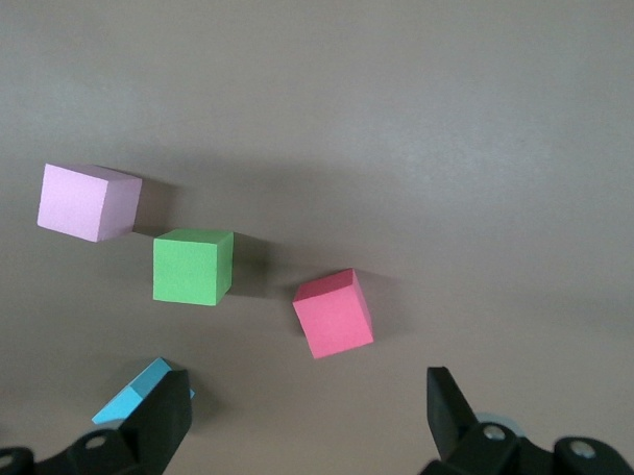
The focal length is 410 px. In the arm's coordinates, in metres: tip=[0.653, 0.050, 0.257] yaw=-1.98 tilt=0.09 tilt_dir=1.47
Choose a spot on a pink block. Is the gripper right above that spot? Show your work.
Pink block: at (330, 303)
Spot straight below the gripper: (344, 248)
Gap right in the picture: about -0.011 m
Gap up in the picture: about -0.040 m
Picture right, in the arm's axes = (cos(yaw), sin(yaw)) = (cos(-1.98), sin(-1.98)) = (-0.398, -0.917)
Picture up, in the arm's axes = (-sin(yaw), cos(yaw)) = (0.917, -0.398)
Move = gap right * picture right + gap up * picture up = -0.011 * (-0.398, -0.917) + (-0.040) * (0.917, -0.398) = (-0.032, 0.026) m
Goal = tip + move = (0.653, 0.050) + (-0.032, 0.026) = (0.621, 0.076) m
Length of the move = sqrt((-0.032)^2 + 0.026^2) = 0.041 m
Lined up (within 0.02 m)? 0.041 >= 0.02, so no
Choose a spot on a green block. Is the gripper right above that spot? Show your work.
Green block: at (191, 256)
Spot straight below the gripper: (344, 248)
Gap right in the picture: about -0.139 m
Gap up in the picture: about 0.003 m
Picture right, in the arm's axes = (cos(yaw), sin(yaw)) = (cos(-1.98), sin(-1.98)) = (-0.398, -0.917)
Picture up, in the arm's axes = (-sin(yaw), cos(yaw)) = (0.917, -0.398)
Move = gap right * picture right + gap up * picture up = -0.139 * (-0.398, -0.917) + 0.003 * (0.917, -0.398) = (0.058, 0.126) m
Goal = tip + move = (0.653, 0.050) + (0.058, 0.126) = (0.711, 0.176) m
Length of the move = sqrt(0.058^2 + 0.126^2) = 0.139 m
Lined up (within 0.02 m)? 0.139 >= 0.02, so no
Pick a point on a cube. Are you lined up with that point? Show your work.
Cube: at (128, 399)
Spot straight below the gripper: (344, 248)
Gap right in the picture: about -0.213 m
Gap up in the picture: about -0.142 m
Picture right, in the arm's axes = (cos(yaw), sin(yaw)) = (cos(-1.98), sin(-1.98)) = (-0.398, -0.917)
Picture up, in the arm's axes = (-sin(yaw), cos(yaw)) = (0.917, -0.398)
Move = gap right * picture right + gap up * picture up = -0.213 * (-0.398, -0.917) + (-0.142) * (0.917, -0.398) = (-0.045, 0.252) m
Goal = tip + move = (0.653, 0.050) + (-0.045, 0.252) = (0.608, 0.302) m
Length of the move = sqrt((-0.045)^2 + 0.252^2) = 0.256 m
Lined up (within 0.02 m)? 0.256 >= 0.02, so no
